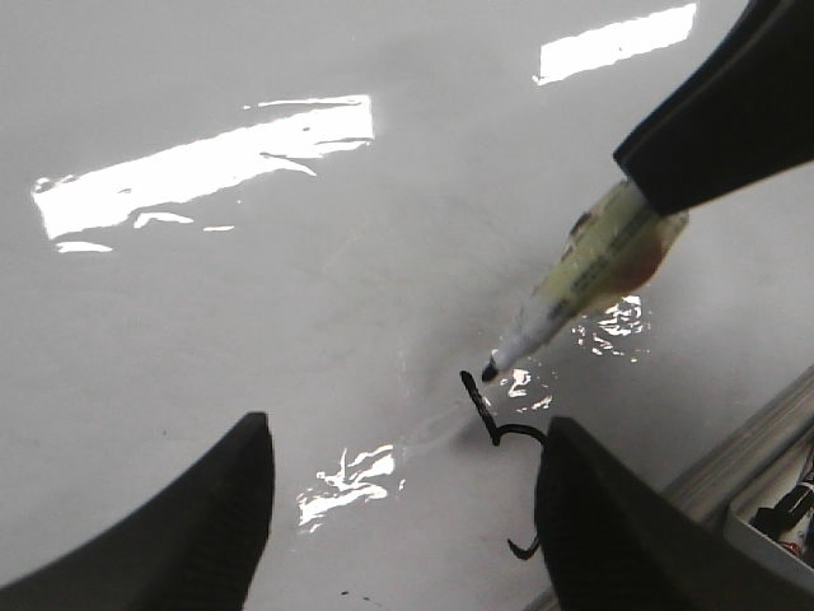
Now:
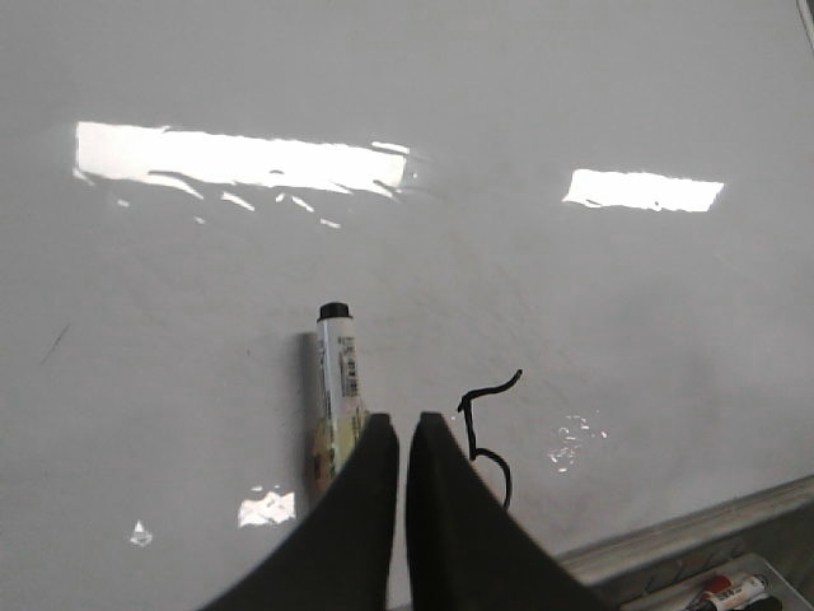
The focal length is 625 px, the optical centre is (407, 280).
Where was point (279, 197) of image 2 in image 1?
[138, 223]
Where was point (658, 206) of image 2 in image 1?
[625, 53]
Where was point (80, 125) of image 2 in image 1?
out of view
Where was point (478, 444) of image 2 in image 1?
[499, 422]
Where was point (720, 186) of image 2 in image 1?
[694, 7]
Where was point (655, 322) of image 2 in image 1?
hidden
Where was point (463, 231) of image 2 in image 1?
[395, 173]
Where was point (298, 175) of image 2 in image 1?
[155, 184]
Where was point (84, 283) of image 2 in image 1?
out of view
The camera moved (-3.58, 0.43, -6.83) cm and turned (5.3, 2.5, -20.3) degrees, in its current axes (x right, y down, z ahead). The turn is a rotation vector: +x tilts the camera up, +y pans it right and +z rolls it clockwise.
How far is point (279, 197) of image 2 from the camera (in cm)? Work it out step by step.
In image 1: (138, 223)
Lens distortion: small
Without the rotation = (138, 223) rotated by (-5.3, -2.5, 20.3) degrees = (136, 184)
Disparity in x = 136 - 279 = -143 px
Pixels from centre = 136 - 407 = -271 px
Depth = (focal length * move right - pixels from centre * move ahead) / disparity = (625 * (-3.58) - (-271) * (-6.83)) / (-143) = (-2237.5 - 1850.93) / (-143) = -4088.43 / (-143) = 28.6 cm
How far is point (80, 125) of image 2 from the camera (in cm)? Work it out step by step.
In image 1: out of view, so can't triangulate
Estimated depth ~ 25.5 cm
